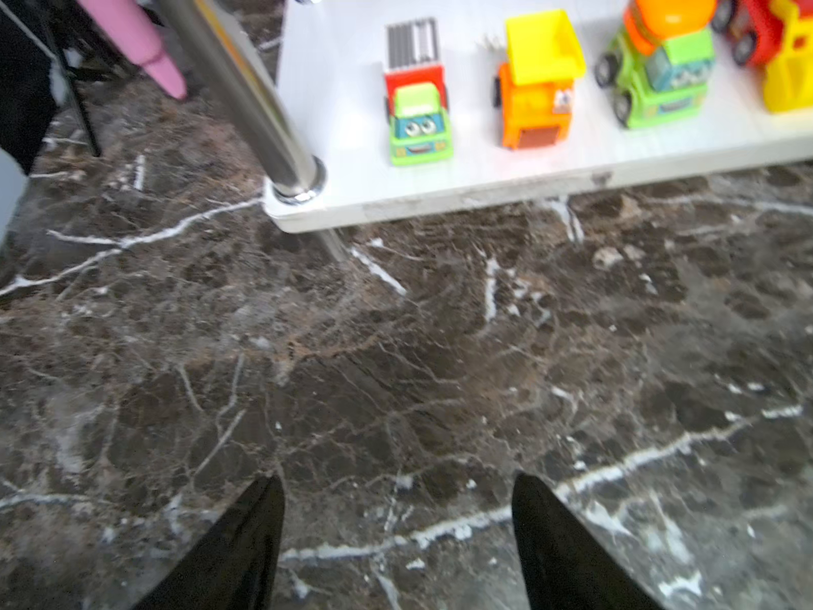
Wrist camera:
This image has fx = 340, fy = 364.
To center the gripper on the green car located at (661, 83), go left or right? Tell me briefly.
Confirmed: right.
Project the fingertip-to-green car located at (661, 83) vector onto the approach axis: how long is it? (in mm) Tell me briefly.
About 100 millimetres, forward only.
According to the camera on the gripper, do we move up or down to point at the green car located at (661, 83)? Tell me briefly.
Should be up.
